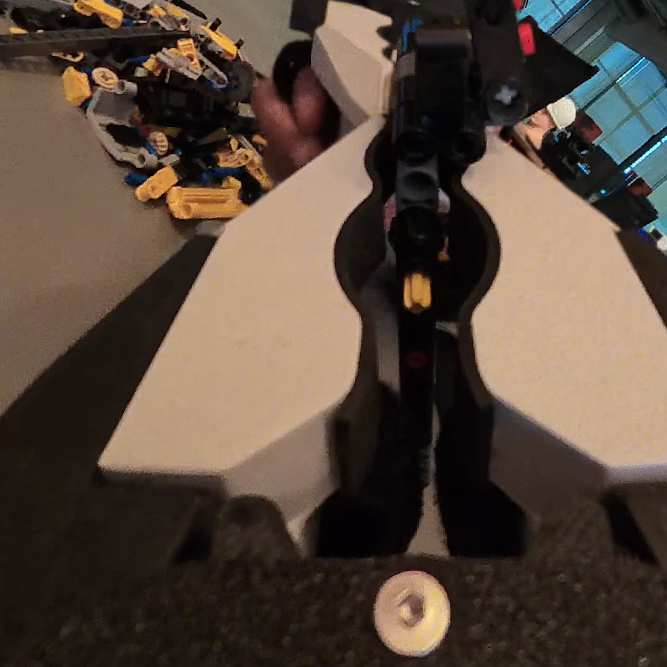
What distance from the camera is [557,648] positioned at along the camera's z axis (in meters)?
0.053

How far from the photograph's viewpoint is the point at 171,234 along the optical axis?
0.307m

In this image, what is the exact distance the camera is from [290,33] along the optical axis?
74.9 cm

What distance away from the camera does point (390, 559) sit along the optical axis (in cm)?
5.9

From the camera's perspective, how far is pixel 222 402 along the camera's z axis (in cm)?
7.7

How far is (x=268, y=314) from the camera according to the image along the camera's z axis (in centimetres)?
8.6

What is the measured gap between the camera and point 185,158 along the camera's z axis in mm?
345

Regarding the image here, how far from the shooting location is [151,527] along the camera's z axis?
0.225 feet

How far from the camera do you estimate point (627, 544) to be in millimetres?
64

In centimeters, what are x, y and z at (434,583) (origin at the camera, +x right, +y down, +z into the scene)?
(0.9, 1.9, 5.8)
